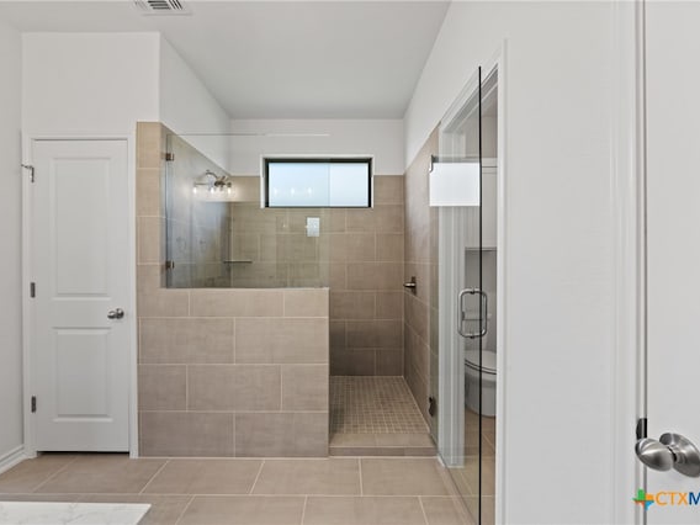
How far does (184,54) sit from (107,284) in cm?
168

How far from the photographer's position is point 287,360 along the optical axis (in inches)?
109

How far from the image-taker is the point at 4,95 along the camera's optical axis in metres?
2.57

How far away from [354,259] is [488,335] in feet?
6.86

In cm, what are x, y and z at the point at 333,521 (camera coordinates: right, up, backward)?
(-8, -124, -208)

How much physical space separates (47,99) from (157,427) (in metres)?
2.20

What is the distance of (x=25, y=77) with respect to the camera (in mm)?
2719

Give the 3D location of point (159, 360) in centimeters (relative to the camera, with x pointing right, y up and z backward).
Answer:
(-122, -63, -275)

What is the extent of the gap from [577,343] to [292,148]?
2373mm

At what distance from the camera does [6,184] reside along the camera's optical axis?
8.50ft

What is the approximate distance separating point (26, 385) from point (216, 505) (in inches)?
60.7

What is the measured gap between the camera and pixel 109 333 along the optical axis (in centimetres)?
276

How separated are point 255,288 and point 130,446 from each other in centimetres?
128

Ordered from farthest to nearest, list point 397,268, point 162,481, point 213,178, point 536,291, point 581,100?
point 397,268, point 213,178, point 162,481, point 536,291, point 581,100

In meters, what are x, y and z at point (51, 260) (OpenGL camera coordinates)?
(-1.91, 0.01, -2.75)

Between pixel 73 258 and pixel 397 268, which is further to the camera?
pixel 397 268

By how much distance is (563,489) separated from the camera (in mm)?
1195

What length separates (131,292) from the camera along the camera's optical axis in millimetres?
2752

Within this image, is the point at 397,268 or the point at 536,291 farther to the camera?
the point at 397,268

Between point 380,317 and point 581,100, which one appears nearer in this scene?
point 581,100

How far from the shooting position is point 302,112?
432 cm

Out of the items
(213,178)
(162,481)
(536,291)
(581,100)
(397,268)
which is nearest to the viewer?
(581,100)

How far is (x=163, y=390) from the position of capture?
275cm
